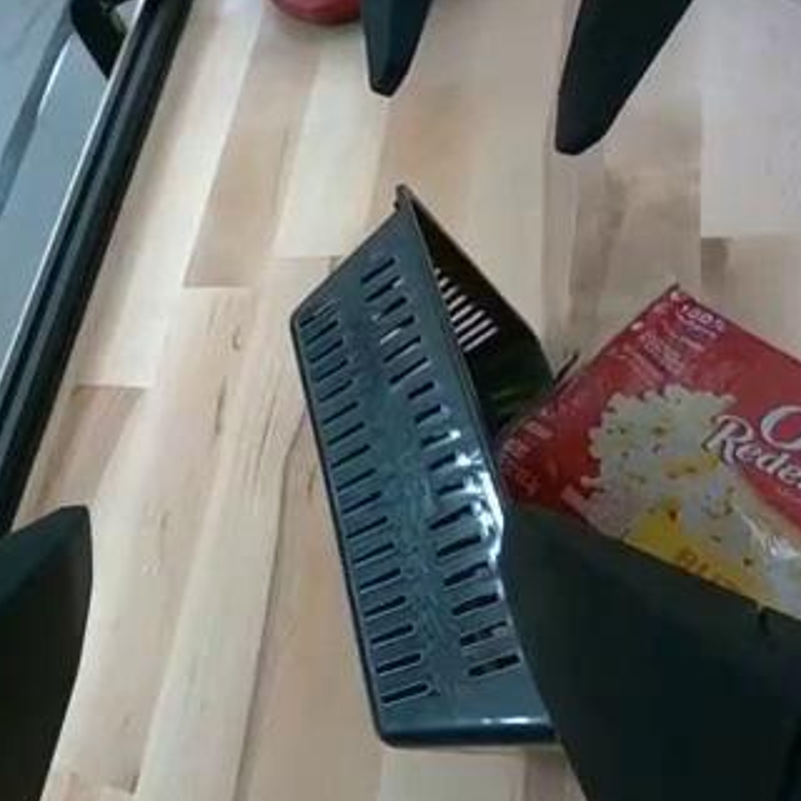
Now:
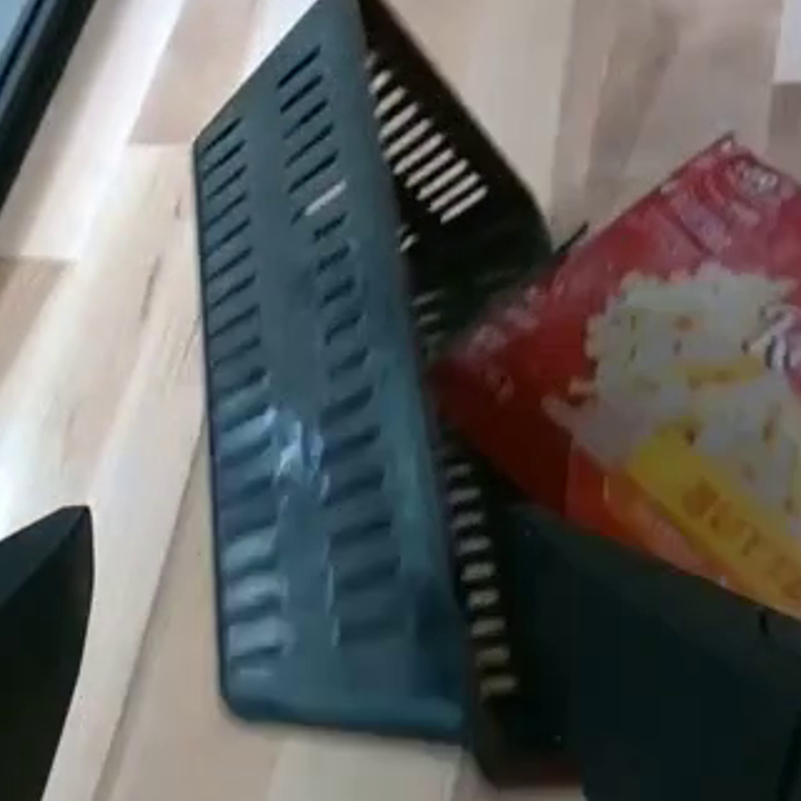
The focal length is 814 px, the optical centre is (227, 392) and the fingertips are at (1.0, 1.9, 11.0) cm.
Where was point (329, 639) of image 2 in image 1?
[462, 678]
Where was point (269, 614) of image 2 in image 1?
[412, 663]
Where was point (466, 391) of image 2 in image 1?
[509, 490]
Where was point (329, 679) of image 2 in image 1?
[460, 706]
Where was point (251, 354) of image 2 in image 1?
[369, 481]
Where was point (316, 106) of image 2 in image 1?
[398, 300]
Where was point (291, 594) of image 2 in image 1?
[428, 647]
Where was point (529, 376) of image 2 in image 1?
[549, 475]
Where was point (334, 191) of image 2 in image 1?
[422, 366]
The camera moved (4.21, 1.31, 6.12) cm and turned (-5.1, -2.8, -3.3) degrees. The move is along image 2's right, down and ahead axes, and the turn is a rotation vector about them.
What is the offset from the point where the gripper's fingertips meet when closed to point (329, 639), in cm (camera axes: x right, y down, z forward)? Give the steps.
Same point in image 1: (462, 678)
Lens distortion: small
With the camera's turn undone = (462, 678) rotated by (5.1, 2.8, 3.3) degrees = (484, 616)
Disparity in x = 484 - 329 = 155 px
Pixels from centre = 484 - 227 = 257 px
Depth = (focal length · move right - pixels from centre · move ahead) / disparity = (814 · 4.21 - 257 · 6.12) / 155 = (3426.94 - 1572.84) / 155 = 1854.1 / 155 = 12.0 cm
Right of the camera = (x - centre x) · depth / focal length = (329 - 227) · 12.0 / 814 = 1.5 cm
Down from the camera = (y - centre y) · depth / focal length = (639 - 392) · 12.0 / 814 = 3.6 cm
Offset = (right, down, depth) - fingertips = (1.5, 3.6, 12.0) - (1.0, 1.9, 11.0) = (0.5, 1.7, 1.0) cm
Between the fingers? no
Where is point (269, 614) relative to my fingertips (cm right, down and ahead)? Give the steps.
Same point in image 1: (412, 663)
Lens distortion: small
With the camera's turn undone = (412, 663) rotated by (5.1, 2.8, 3.3) degrees = (435, 598)
Disparity in x = 435 - 269 = 166 px
Pixels from centre = 435 - 227 = 208 px
Depth = (focal length · move right - pixels from centre · move ahead) / disparity = (814 · 4.21 - 208 · 6.12) / 166 = (3426.94 - 1272.96) / 166 = 2153.98 / 166 = 13.0 cm
Right of the camera = (x - centre x) · depth / focal length = (269 - 227) · 13.0 / 814 = 0.7 cm
Down from the camera = (y - centre y) · depth / focal length = (614 - 392) · 13.0 / 814 = 3.5 cm
Offset = (right, down, depth) - fingertips = (0.7, 3.5, 13.0) - (1.0, 1.9, 11.0) = (-0.3, 1.6, 2.0) cm
Between the fingers? no
